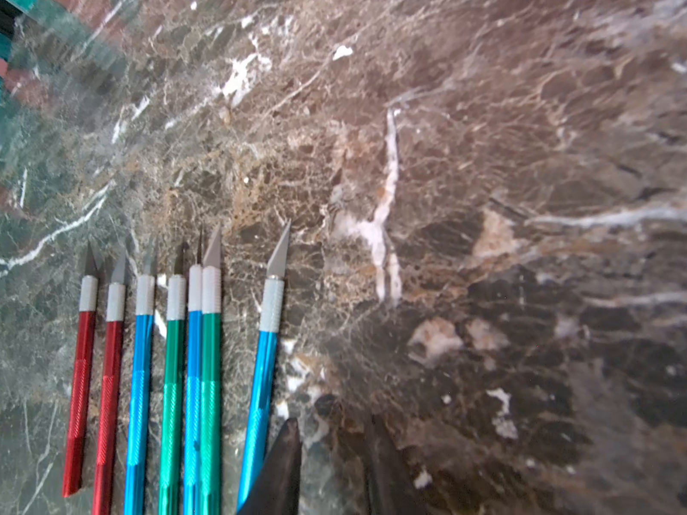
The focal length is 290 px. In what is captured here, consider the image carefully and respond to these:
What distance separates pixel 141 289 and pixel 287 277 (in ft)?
0.294

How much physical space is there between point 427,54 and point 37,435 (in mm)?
306

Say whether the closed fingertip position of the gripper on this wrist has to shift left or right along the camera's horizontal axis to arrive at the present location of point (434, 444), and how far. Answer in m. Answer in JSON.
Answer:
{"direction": "right", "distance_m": 0.032}

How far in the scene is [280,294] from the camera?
4.69 inches

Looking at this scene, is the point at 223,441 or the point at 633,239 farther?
the point at 223,441

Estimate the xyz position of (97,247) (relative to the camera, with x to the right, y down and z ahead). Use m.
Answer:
(-0.169, -0.006, 0.189)

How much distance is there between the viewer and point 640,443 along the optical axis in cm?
7.3

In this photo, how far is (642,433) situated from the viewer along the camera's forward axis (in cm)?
7.3

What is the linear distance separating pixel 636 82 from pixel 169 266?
19.9 centimetres

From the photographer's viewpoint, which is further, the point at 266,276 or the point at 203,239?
the point at 203,239

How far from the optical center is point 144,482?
0.436 ft

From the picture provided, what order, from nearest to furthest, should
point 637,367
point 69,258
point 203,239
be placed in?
point 637,367
point 203,239
point 69,258

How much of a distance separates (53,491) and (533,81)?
0.305 metres

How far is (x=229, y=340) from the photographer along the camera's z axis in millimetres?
129

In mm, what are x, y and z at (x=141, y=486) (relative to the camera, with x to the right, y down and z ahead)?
(-97, 102, 130)

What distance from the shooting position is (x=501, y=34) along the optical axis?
0.349ft

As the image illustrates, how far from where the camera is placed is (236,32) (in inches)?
6.66

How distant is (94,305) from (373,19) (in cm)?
21.7

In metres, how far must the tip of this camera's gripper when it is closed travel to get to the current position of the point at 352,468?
0.017

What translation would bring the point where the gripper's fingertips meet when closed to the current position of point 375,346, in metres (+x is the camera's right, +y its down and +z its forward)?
(0.015, -0.023, 0.009)

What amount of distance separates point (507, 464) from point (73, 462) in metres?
0.215

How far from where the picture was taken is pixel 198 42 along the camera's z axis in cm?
18.4

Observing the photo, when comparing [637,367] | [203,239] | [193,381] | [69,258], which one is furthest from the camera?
[69,258]

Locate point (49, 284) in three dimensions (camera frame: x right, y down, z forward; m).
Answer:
(-0.223, 0.019, 0.207)

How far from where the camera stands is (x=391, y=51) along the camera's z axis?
0.124 metres

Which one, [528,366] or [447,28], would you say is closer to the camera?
[528,366]

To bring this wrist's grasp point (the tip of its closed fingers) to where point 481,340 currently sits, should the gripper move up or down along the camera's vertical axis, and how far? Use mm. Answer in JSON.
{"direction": "up", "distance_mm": 29}
